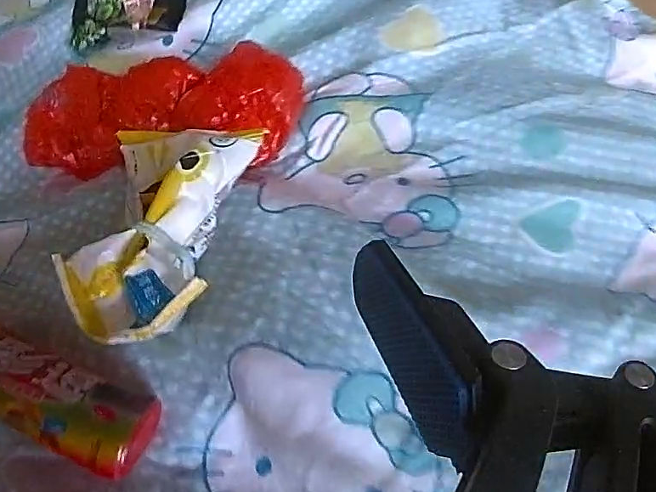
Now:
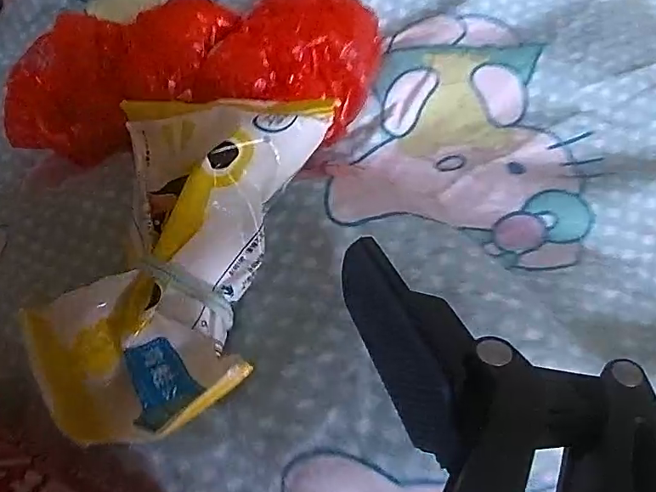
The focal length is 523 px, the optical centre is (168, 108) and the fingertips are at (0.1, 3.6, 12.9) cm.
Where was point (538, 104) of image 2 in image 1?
[423, 137]
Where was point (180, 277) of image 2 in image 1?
[161, 236]
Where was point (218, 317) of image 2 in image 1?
[186, 264]
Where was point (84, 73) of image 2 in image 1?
[88, 111]
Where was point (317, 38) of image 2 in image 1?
[256, 89]
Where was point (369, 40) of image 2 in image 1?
[294, 91]
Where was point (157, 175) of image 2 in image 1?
[143, 180]
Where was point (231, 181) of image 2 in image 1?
[194, 177]
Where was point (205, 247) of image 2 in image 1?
[177, 218]
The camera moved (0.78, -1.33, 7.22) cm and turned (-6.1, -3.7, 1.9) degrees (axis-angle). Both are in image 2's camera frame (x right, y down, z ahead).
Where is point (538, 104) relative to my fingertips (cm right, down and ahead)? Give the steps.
Match in image 1: (423, 137)
Lens distortion: too large to triangulate
Estimated depth ≈ 14.8 cm
Right of the camera ≈ 12.8 cm
Down from the camera ≈ -0.1 cm
From the fingertips = (right, down, depth) − fingertips = (12.8, -0.1, 14.8) − (0.1, 3.6, 12.9) = (12.7, -3.7, 1.9) cm
Between the fingers? no
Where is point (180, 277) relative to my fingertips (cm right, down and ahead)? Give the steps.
Match in image 1: (161, 236)
Lens distortion: small
Corrected for the turn = (161, 236) rotated by (6.1, 3.7, -1.9) degrees = (198, 178)
Shift in y = 178 − 277 = -99 px
Pixels from centre = 178 − 108 = 70 px
Depth = (focal length × move down − pixels from centre × move ahead) ÷ shift = (523 × (-1.33) − 70 × 7.22) ÷ (-99) = (-695.59 − 505.4) ÷ (-99) = -1200.99 ÷ (-99) = 12.1 cm
Right of the camera ≈ 0.3 cm
Down from the camera ≈ 4.1 cm
From the fingertips = (right, down, depth) − fingertips = (0.3, 4.1, 12.1) − (0.1, 3.6, 12.9) = (0.2, 0.5, -0.8) cm
Between the fingers? yes
